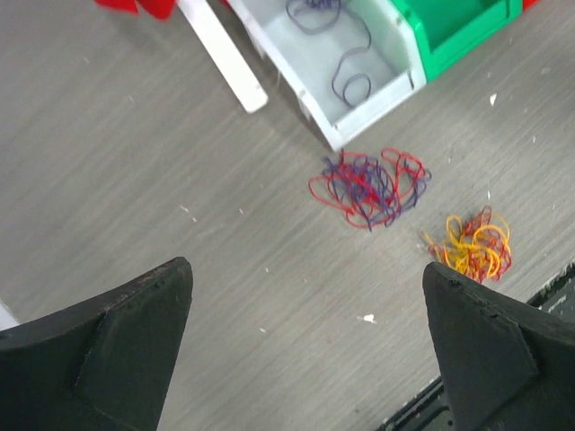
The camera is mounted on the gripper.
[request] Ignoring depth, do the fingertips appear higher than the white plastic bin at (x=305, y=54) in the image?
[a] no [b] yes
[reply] [a]
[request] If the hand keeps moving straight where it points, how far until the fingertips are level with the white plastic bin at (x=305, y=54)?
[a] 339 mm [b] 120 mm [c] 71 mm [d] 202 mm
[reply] [a]
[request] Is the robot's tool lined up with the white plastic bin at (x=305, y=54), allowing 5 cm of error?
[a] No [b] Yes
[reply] [a]
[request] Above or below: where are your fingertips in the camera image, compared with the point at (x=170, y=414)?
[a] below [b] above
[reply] [b]
